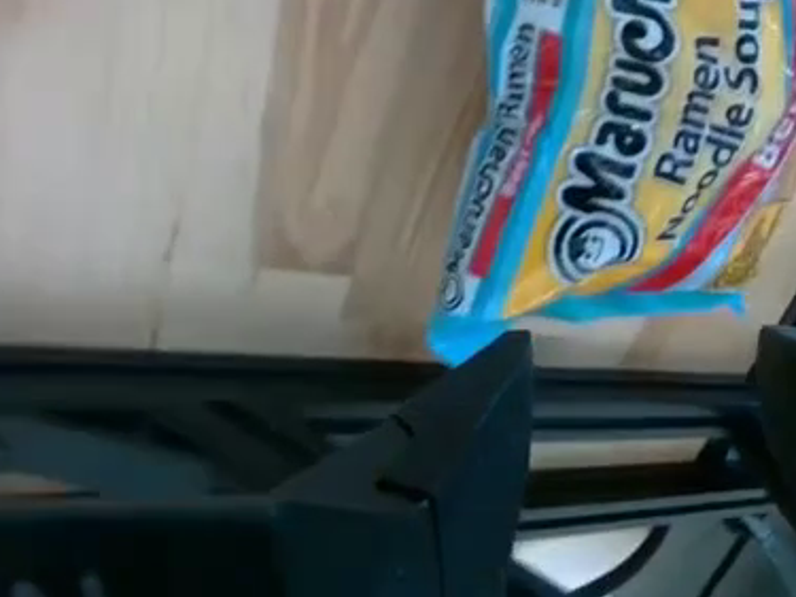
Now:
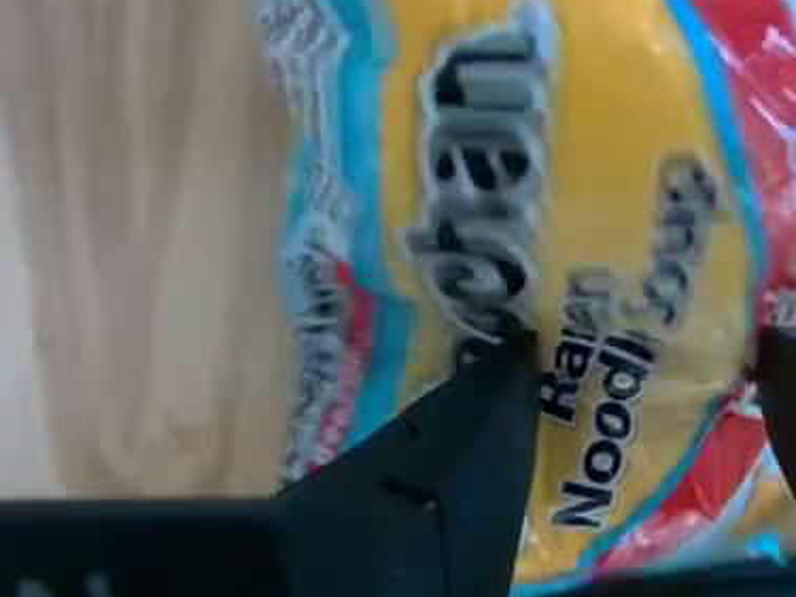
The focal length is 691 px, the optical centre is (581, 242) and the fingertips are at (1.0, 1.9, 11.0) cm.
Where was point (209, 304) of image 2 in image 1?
[377, 108]
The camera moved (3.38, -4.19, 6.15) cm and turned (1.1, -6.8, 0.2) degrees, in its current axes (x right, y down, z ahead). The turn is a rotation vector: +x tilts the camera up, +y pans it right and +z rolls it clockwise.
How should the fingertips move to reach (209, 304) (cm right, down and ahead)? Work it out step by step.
In image 1: (377, 108)
Lens distortion: small
With the camera's turn undone = (377, 108) rotated by (-1.1, 6.8, -0.2) degrees = (464, 126)
Parallax in x = 464 − 209 = 255 px
Pixels from centre = 464 − 581 = -117 px
Depth = (focal length × move right − pixels from centre × move ahead) / parallax = (691 × 3.38 − (-117) × 6.15) / 255 = (2335.58 − (-719.55)) / 255 = 3055.13 / 255 = 12.0 cm
Right of the camera = (x − centre x) × depth / focal length = (209 − 581) × 12.0 / 691 = -6.5 cm
Down from the camera = (y − centre y) × depth / focal length = (304 − 242) × 12.0 / 691 = 1.1 cm
Offset = (right, down, depth) − fingertips = (-6.5, 1.1, 12.0) − (1.0, 1.9, 11.0) = (-7.5, -0.8, 1.0) cm
Between the fingers? no
